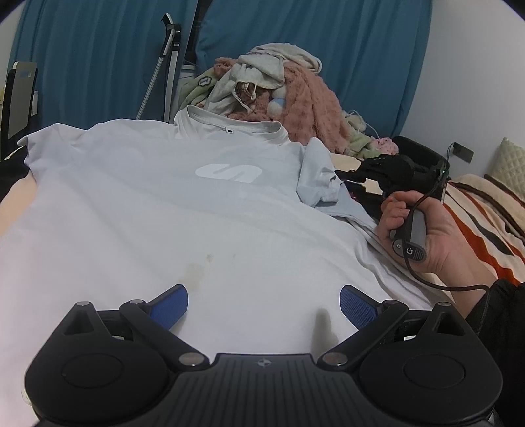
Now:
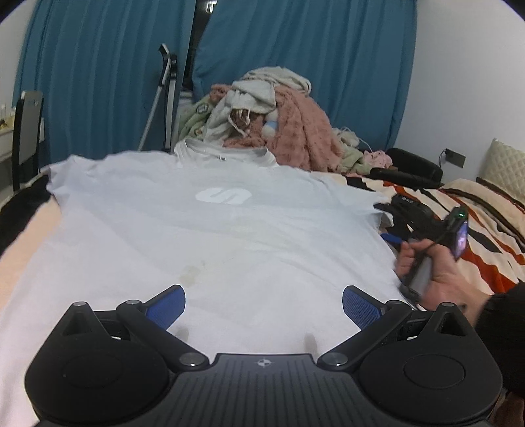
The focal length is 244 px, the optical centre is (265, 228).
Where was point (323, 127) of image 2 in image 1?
[332, 108]
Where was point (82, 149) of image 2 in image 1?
[75, 122]
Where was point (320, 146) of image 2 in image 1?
[328, 127]
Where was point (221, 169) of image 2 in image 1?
[227, 143]
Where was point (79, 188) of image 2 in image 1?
[62, 160]
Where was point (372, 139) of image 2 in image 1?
[379, 125]
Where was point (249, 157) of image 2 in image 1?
[259, 131]
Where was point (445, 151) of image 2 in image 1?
[454, 144]
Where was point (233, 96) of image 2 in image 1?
[239, 69]
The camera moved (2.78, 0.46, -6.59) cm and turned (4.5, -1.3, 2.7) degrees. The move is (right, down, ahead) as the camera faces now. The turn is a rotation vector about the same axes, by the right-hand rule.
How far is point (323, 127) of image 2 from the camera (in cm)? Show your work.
In image 1: (332, 108)
Lens distortion: too large to triangulate
Depth ≈ 117.5 cm
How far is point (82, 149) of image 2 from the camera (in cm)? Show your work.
In image 1: (75, 122)
Lens distortion: too large to triangulate
Depth ≈ 124.4 cm
